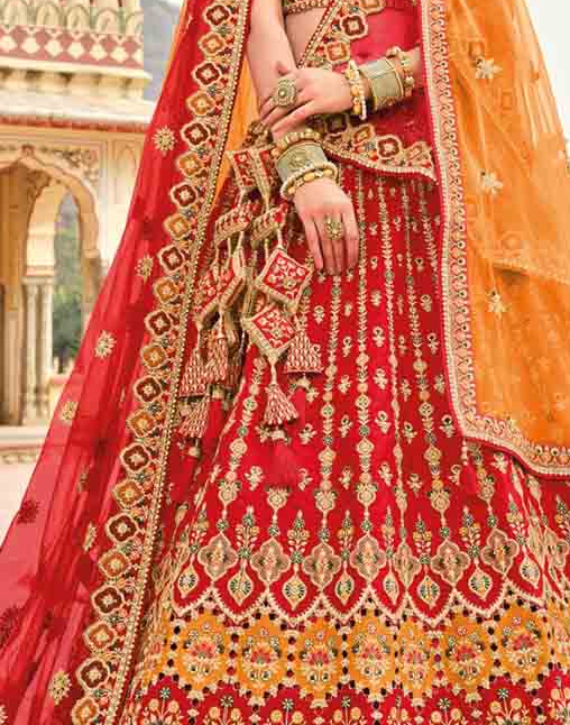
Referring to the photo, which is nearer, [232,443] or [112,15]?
[232,443]

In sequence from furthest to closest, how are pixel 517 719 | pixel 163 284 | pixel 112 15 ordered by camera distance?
1. pixel 112 15
2. pixel 163 284
3. pixel 517 719

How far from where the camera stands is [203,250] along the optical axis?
2132mm

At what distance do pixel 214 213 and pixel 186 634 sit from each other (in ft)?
2.18

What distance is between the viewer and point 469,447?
1.90 metres

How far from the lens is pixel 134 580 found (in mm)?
1994

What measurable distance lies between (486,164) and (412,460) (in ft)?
1.41

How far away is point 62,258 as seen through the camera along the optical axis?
1352 inches

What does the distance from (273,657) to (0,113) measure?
29.2ft

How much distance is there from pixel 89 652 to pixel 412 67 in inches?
36.5

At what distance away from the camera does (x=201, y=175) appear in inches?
84.6

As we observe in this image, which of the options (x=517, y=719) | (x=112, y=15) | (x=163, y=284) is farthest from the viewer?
(x=112, y=15)

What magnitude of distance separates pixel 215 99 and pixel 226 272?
293 millimetres

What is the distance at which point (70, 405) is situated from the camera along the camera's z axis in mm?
2095

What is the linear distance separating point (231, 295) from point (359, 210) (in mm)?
215

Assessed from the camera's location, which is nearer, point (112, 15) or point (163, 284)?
point (163, 284)

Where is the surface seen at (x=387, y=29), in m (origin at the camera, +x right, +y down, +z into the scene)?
(0.15, -0.49, 2.12)

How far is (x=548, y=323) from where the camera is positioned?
199 cm

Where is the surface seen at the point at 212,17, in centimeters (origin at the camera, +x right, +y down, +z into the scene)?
(-11, -52, 215)

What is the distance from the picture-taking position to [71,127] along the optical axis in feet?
34.5

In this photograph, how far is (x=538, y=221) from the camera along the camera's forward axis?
200 centimetres

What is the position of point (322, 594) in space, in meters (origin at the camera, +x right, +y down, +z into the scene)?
(0.05, 0.29, 1.79)

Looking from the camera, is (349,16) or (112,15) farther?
(112,15)
